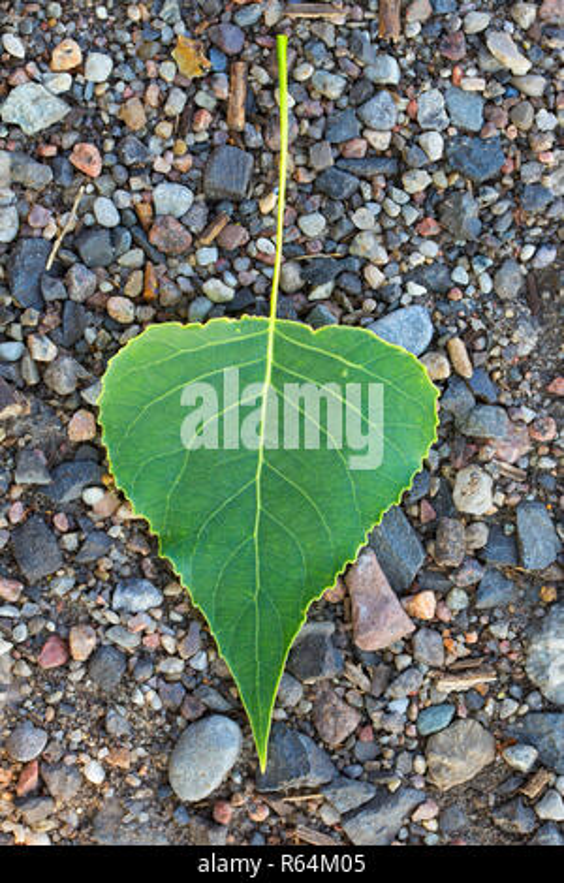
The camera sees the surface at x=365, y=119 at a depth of 331 mm.
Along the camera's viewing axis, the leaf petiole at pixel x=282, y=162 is 322 mm out.
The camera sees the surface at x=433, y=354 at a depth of 328 mm.
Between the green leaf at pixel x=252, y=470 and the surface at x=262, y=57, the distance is 78 mm.
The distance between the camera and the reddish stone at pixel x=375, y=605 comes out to 323 mm.
